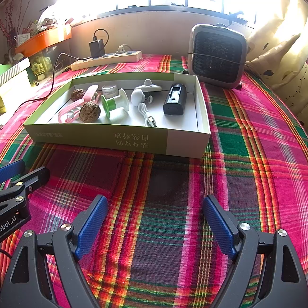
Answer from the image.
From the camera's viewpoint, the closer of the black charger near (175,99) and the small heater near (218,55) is the black charger.
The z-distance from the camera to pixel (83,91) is 21.8 centimetres.
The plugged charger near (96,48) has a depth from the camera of 36.8 centimetres.
